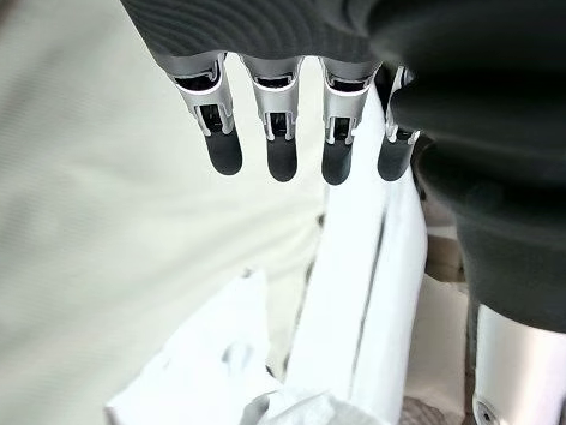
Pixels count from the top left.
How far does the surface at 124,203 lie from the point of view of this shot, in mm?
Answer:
354 mm, roughly.
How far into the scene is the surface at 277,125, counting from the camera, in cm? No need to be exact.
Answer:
17 cm from the camera.
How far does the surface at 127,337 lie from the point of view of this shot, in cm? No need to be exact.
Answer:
I'd say 34 cm.
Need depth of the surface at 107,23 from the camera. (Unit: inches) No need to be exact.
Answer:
Close to 15 in.
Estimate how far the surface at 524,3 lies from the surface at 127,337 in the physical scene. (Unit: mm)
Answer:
~371 mm
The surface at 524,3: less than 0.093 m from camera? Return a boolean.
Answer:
True
